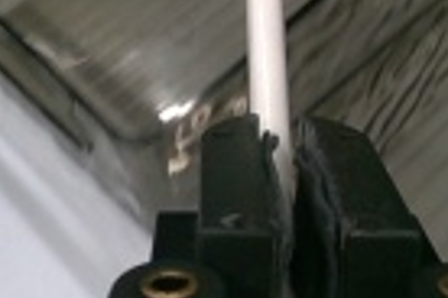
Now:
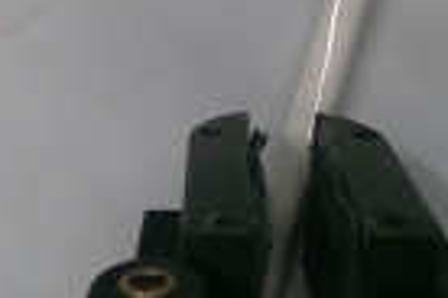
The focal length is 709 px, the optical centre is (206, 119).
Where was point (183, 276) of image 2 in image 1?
on the gripper
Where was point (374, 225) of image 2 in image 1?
on the gripper
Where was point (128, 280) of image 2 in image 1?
on the gripper
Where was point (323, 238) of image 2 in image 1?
on the gripper
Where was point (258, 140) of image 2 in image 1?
on the gripper
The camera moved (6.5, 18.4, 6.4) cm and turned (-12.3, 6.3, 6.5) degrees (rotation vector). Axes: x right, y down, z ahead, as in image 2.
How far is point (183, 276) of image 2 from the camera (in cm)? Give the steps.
Same point in image 1: it moves with the camera, so can't triangulate
Depth: about 6.7 cm
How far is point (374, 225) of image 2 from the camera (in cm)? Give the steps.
Same point in image 1: it moves with the camera, so can't triangulate
Depth: about 7.0 cm
